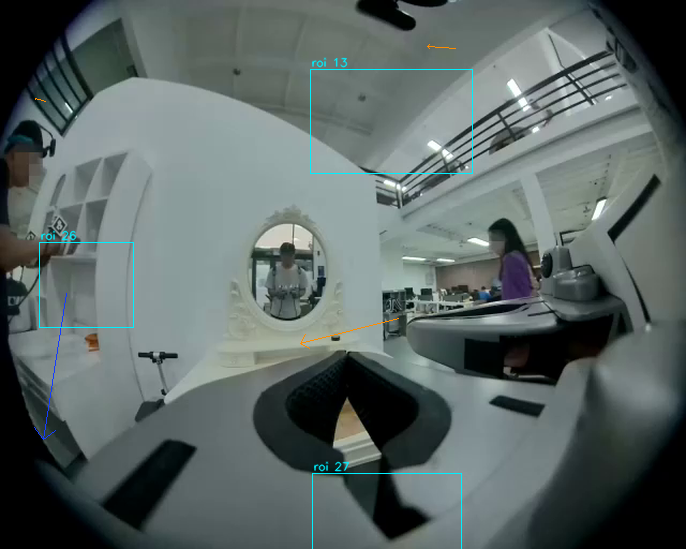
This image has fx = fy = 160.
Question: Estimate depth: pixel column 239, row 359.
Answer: 24.2 inches

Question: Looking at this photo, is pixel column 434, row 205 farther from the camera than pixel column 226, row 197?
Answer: yes

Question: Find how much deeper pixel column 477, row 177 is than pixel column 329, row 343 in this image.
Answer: 39.7 inches

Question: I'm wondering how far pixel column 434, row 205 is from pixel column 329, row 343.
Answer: 116.9 inches

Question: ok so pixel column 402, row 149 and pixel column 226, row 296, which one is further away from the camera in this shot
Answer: pixel column 402, row 149

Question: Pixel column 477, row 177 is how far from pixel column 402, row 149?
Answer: 99.5 inches

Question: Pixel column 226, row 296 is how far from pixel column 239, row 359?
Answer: 12.8 inches

